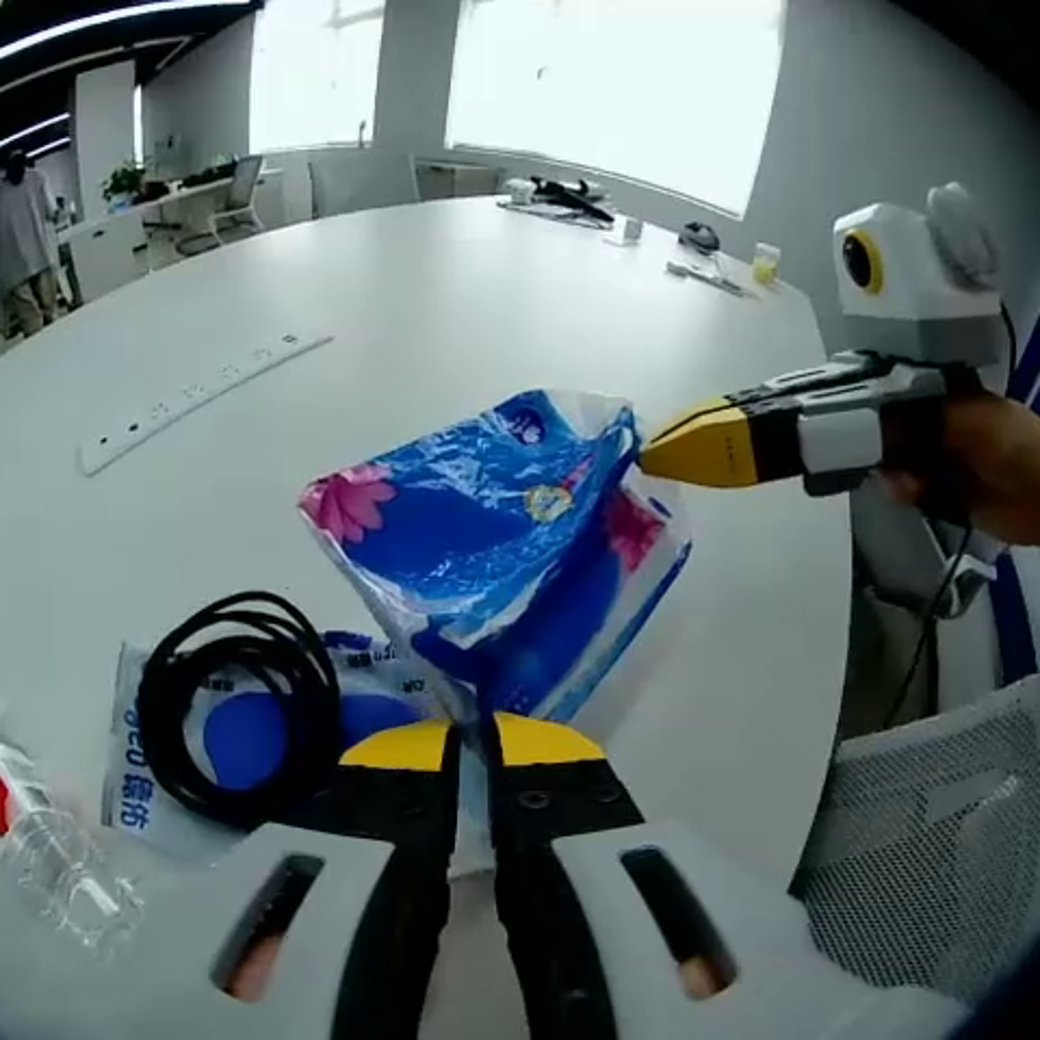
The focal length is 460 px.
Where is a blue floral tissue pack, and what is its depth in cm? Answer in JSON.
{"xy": [505, 542], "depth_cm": 14.6}
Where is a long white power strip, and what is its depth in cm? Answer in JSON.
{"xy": [250, 362], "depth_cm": 40.9}
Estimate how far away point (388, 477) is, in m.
0.147
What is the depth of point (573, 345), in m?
0.497
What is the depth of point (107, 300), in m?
0.563
